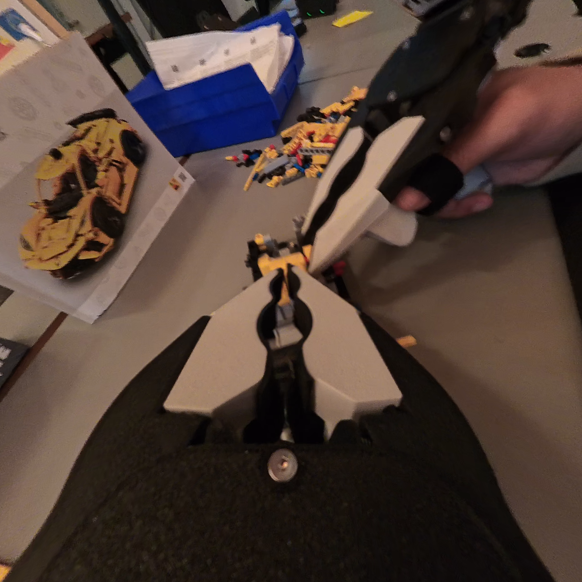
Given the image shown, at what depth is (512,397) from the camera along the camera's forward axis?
5.91 inches

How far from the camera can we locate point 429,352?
0.177 metres

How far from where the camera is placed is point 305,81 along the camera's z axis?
49.7cm

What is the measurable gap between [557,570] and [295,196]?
33.8cm

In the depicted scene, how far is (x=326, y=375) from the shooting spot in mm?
73

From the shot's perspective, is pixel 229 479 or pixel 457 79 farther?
pixel 457 79

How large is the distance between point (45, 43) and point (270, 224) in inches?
13.15

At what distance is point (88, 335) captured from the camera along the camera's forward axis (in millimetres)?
295

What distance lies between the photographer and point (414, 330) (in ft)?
0.615

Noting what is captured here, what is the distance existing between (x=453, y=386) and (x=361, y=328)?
0.117m

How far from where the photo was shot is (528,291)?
0.178 metres

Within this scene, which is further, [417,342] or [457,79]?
[417,342]

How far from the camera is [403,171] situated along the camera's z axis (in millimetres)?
130

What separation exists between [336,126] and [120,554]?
378mm

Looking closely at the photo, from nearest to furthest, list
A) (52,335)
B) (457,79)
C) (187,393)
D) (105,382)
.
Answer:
1. (187,393)
2. (457,79)
3. (105,382)
4. (52,335)

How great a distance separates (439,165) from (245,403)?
0.153 m

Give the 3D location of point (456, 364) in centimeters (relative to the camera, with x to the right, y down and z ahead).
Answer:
(11.1, 5.0, 16.8)

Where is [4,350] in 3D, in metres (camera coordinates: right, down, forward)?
(-0.331, 0.069, 0.285)

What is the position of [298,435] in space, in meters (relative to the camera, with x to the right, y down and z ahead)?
(0.005, 0.096, 0.166)

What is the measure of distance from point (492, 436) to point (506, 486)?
2.3 cm

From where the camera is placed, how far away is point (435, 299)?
7.67 inches

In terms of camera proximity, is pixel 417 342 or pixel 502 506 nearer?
pixel 502 506

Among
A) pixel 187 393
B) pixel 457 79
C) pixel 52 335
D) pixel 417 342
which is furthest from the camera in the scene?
pixel 52 335
